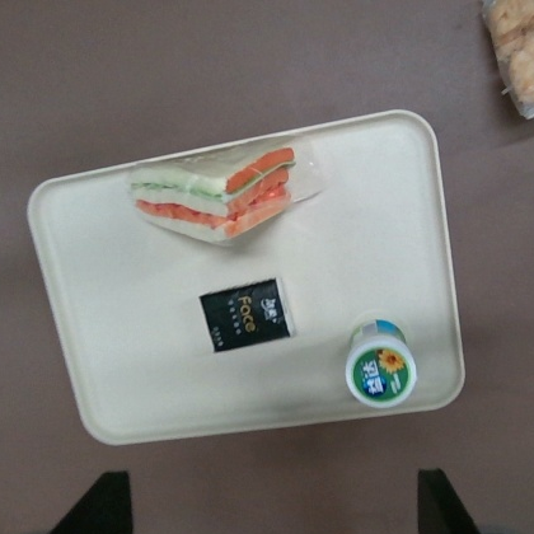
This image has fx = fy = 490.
Prompt: how to center the jaws on the tray near (x=359, y=253)? left or right, up or down, how much
No need to be exact.
Response: right: 5 cm, then up: 6 cm

Prompt: So how far away from us is the tray near (x=359, y=253) in this picture? No need to be exact.
Response: 44 cm

